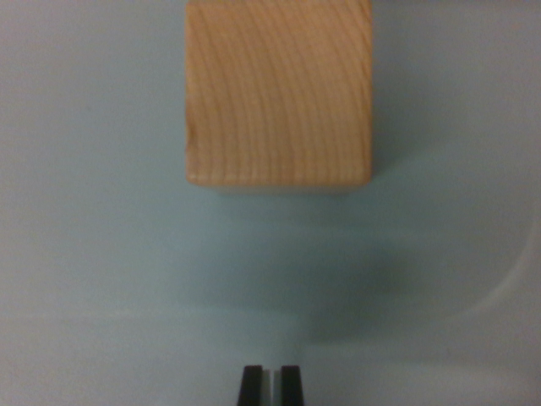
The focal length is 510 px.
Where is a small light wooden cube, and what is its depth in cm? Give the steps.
Position in the image: (279, 69)
Endpoints: (186, 94), (370, 94)
Apparent size = 370 - 186 = 184 px
True size ≈ 4.3 cm
Distance = focal length × true size / apparent size = 510 × 4.3 / 184 = 11.9 cm
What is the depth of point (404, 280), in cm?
16.3
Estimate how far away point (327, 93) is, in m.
0.120
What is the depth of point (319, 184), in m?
0.123
